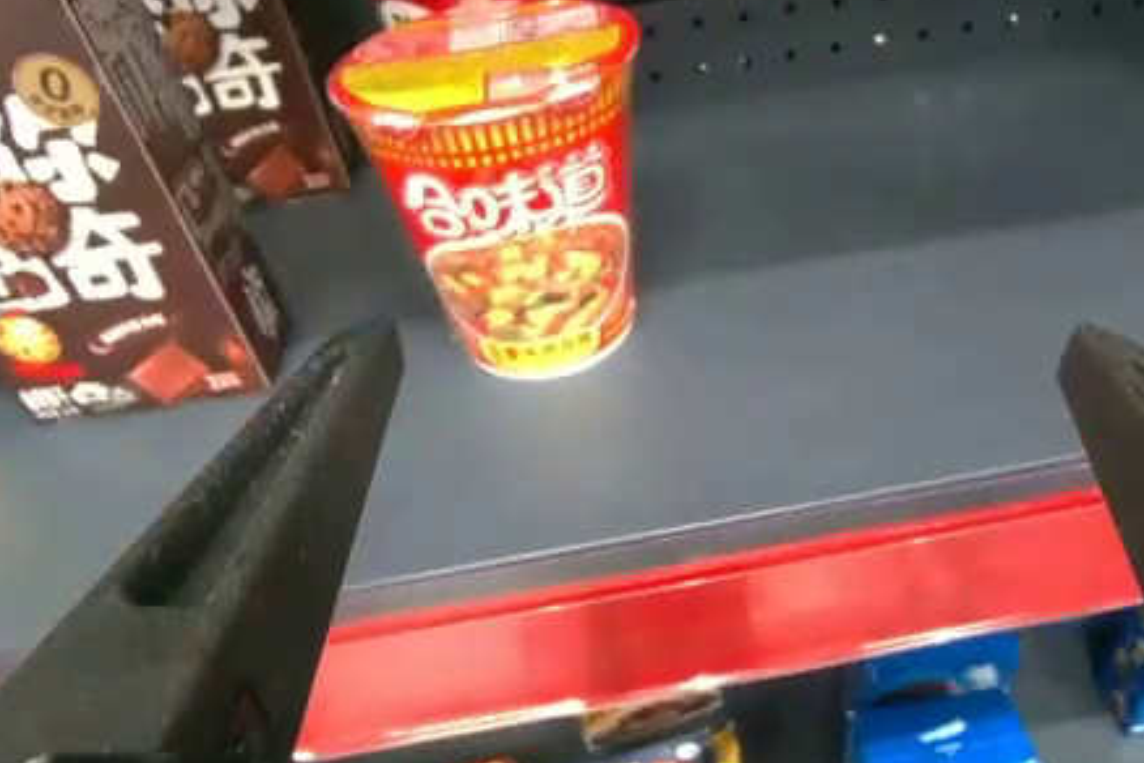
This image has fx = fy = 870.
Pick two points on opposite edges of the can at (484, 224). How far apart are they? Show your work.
Real span ≈ 11.4 cm
Edges: (484, 14), (484, 369)
Span in the image = 369 − 14 = 355 px
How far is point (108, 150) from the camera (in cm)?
24.1
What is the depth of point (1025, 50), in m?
0.474
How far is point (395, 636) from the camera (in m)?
0.235
